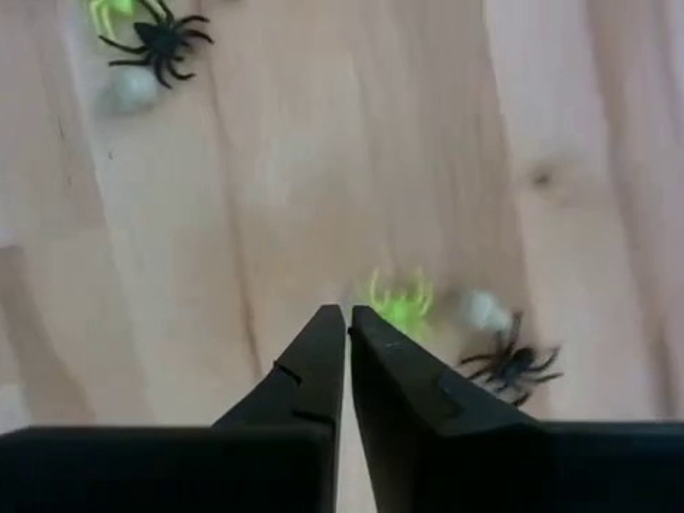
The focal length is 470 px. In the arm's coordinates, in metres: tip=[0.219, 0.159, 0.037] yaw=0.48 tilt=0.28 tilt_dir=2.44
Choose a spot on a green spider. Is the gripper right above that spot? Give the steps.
Green spider: at (403, 311)
Spot straight below the gripper: (356, 297)
Offset right in the picture ≈ 0.016 m
Offset up in the picture ≈ -0.005 m
Picture right, in the arm's axes = (cos(yaw), sin(yaw)) = (cos(0.48), sin(0.48)) = (0.887, 0.462)
Picture up, in the arm's axes = (-sin(yaw), cos(yaw)) = (-0.462, 0.887)
Move = offset right · picture right + offset up · picture up = 0.016 · (0.887, 0.462) + (-0.005) · (-0.462, 0.887) = (0.017, 0.003) m
Goal = tip + move = (0.219, 0.159) + (0.017, 0.003) = (0.236, 0.162) m
Distance to move = √(0.017² + 0.003²) = 0.017 m
Lined up (within 0.02 m)? 0.017 < 0.02, so yes
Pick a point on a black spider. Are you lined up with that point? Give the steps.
Black spider: at (166, 36)
Spot straight below the gripper: (356, 297)
Offset right in the picture ≈ -0.060 m
Offset up in the picture ≈ 0.083 m
Picture right, in the arm's axes = (cos(yaw), sin(yaw)) = (cos(0.48), sin(0.48)) = (0.887, 0.462)
Picture up, in the arm's axes = (-sin(yaw), cos(yaw)) = (-0.462, 0.887)
Move = offset right · picture right + offset up · picture up = -0.060 · (0.887, 0.462) + 0.083 · (-0.462, 0.887) = (-0.092, 0.046) m
Goal = tip + move = (0.219, 0.159) + (-0.092, 0.046) = (0.127, 0.205) m
Distance to move = √((-0.092)² + 0.046²) = 0.103 m
Lined up (within 0.02 m)? 0.103 ≥ 0.02, so no
